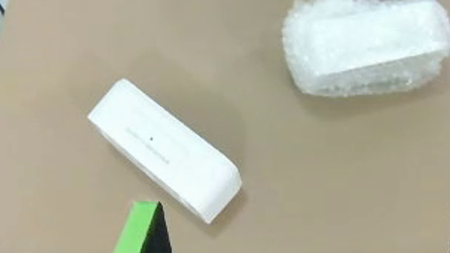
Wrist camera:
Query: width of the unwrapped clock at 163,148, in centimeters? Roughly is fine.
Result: around 5 cm
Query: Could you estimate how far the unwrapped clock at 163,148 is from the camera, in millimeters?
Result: around 417 mm
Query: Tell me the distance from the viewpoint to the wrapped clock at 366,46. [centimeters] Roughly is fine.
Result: around 46 cm
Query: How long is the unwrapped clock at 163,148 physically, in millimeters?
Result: around 139 mm
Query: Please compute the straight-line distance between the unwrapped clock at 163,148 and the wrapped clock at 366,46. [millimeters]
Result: around 190 mm
